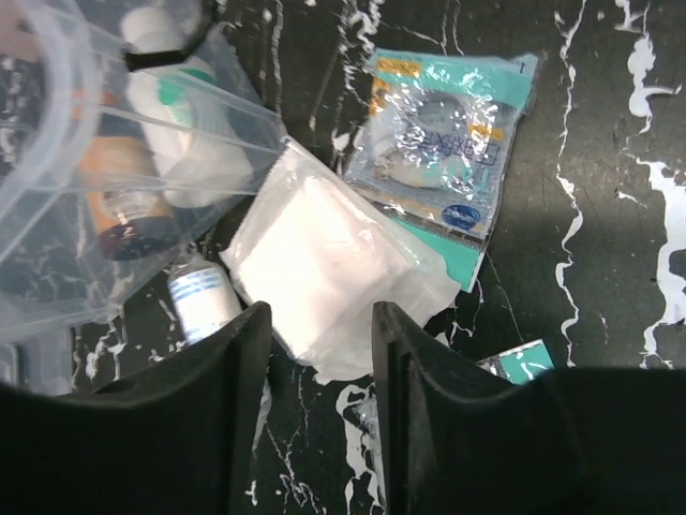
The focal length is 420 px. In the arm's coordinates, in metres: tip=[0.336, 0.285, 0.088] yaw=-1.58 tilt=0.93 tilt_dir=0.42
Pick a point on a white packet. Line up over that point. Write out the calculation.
White packet: at (313, 252)
Spot straight below the gripper: (376, 292)
Error right in the picture: about -0.033 m
Error up in the picture: about 0.018 m
Picture right, in the arm's axes = (cos(yaw), sin(yaw)) = (cos(-1.58), sin(-1.58)) = (-0.009, -1.000)
Picture up, in the arm's axes = (-sin(yaw), cos(yaw)) = (1.000, -0.009)
Move = error right * picture right + error up * picture up = -0.033 * (-0.009, -1.000) + 0.018 * (1.000, -0.009) = (0.018, 0.033) m
Goal = tip + move = (0.336, 0.285) + (0.018, 0.033) = (0.354, 0.318) m
Length of the move = sqrt(0.018^2 + 0.033^2) = 0.038 m
Lined up to begin with (within 0.02 m)? 0.038 >= 0.02, so no
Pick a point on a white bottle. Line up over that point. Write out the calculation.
White bottle: at (204, 295)
Spot straight below the gripper: (376, 292)
Error right in the picture: about -0.096 m
Error up in the picture: about -0.007 m
Picture right, in the arm's axes = (cos(yaw), sin(yaw)) = (cos(-1.58), sin(-1.58)) = (-0.009, -1.000)
Picture up, in the arm's axes = (-sin(yaw), cos(yaw)) = (1.000, -0.009)
Move = error right * picture right + error up * picture up = -0.096 * (-0.009, -1.000) + (-0.007) * (1.000, -0.009) = (-0.006, 0.096) m
Goal = tip + move = (0.336, 0.285) + (-0.006, 0.096) = (0.330, 0.381) m
Length of the move = sqrt((-0.006)^2 + 0.096^2) = 0.096 m
Lined up to begin with (within 0.02 m)? 0.096 >= 0.02, so no
